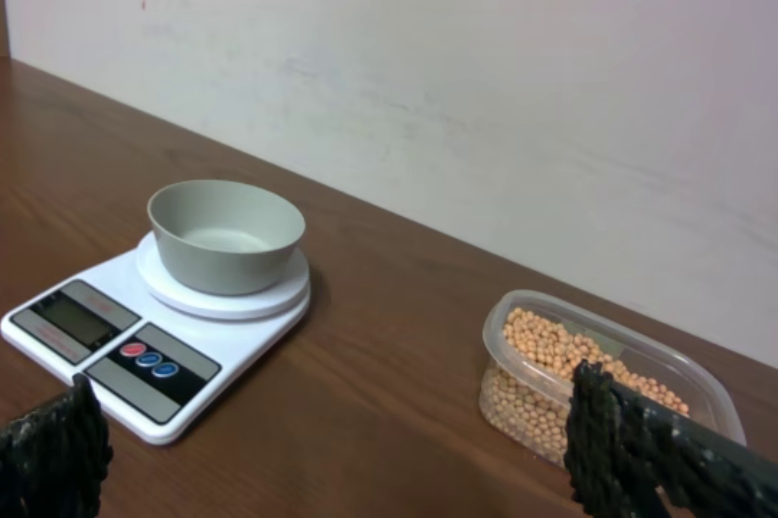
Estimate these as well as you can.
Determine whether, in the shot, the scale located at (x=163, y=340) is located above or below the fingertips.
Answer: Above.
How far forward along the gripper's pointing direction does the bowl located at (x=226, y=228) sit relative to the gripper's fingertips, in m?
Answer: Approximately 0.316 m.
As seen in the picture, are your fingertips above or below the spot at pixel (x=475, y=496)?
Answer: Above.
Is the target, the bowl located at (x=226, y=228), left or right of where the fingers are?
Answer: Left.
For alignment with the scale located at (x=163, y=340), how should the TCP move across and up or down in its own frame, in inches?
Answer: 4.5 in to the left, 4.5 in down.
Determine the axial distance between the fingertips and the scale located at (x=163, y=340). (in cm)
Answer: Approximately 19.5 cm.
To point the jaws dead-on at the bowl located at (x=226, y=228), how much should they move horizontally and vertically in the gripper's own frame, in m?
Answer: 0.091 m to the left, 0.078 m down.
